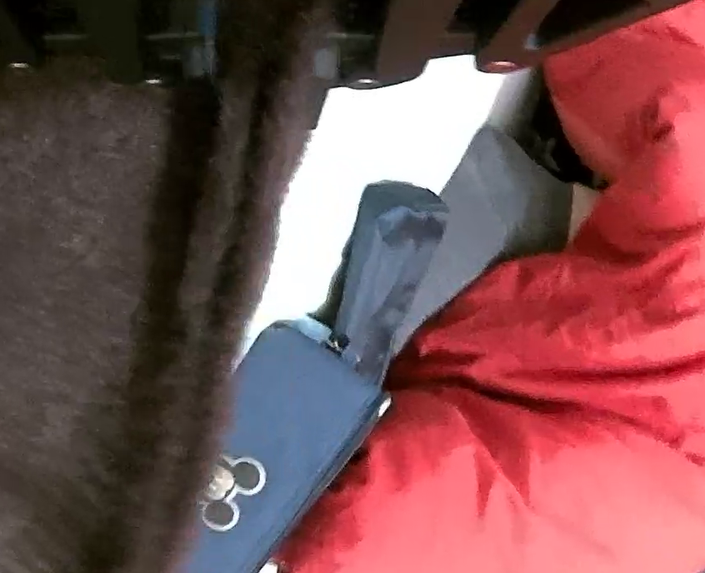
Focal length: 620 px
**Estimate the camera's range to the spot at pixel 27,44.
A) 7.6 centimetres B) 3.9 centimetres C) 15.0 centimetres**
A

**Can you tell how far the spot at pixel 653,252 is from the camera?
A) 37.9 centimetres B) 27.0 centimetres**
A

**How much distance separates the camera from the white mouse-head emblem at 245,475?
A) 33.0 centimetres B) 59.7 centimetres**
A

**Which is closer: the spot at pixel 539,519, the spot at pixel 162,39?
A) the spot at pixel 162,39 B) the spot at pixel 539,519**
A

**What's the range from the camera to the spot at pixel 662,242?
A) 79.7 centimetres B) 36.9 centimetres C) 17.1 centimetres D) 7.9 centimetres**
B

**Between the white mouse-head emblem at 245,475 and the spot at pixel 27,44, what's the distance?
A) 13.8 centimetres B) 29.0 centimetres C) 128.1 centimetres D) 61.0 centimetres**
B

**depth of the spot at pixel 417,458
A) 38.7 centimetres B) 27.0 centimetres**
A

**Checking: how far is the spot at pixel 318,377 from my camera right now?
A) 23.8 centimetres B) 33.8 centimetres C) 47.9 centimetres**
B

